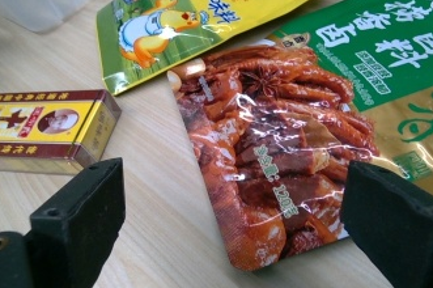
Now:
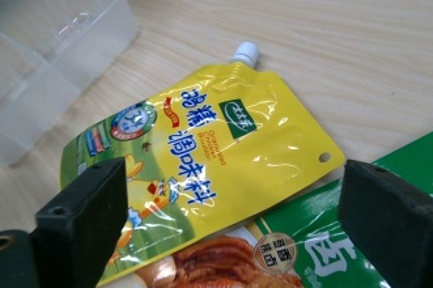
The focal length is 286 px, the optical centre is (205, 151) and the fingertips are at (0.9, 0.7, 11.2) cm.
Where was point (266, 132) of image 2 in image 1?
out of view
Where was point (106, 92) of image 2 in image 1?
out of view
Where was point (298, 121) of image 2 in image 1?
out of view
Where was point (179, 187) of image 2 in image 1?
[209, 15]
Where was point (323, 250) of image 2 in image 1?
[331, 33]
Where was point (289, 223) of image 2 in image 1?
[302, 27]
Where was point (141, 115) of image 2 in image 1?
out of view
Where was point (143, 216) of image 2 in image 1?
[177, 31]
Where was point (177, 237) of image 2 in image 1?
[207, 44]
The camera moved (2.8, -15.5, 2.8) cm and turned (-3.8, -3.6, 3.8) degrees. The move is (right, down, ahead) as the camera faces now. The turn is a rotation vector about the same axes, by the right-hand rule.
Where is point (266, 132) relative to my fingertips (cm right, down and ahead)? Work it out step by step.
Match in image 1: out of view, so can't triangulate
Depth: about 20.3 cm
Right of the camera = (x - centre x) * depth / focal length = (266 - 205) * 20.3 / 286 = 4.3 cm
Down from the camera = (y - centre y) * depth / focal length = (132 - 151) * 20.3 / 286 = -1.3 cm
Offset = (right, down, depth) - fingertips = (4.3, -1.3, 20.3) - (0.9, 0.7, 11.2) = (3.4, -2.0, 9.1) cm
If I closed now, would that point be between the fingertips? no
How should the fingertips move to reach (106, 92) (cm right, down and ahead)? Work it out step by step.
Match in image 1: out of view, so can't triangulate
Depth: about 30.3 cm
Right of the camera = (x - centre x) * depth / focal length = (106 - 205) * 30.3 / 286 = -10.5 cm
Down from the camera = (y - centre y) * depth / focal length = (92 - 151) * 30.3 / 286 = -6.3 cm
Offset = (right, down, depth) - fingertips = (-10.5, -6.3, 30.3) - (0.9, 0.7, 11.2) = (-11.4, -7.0, 19.1) cm
If I closed now, would that point be between the fingertips? no
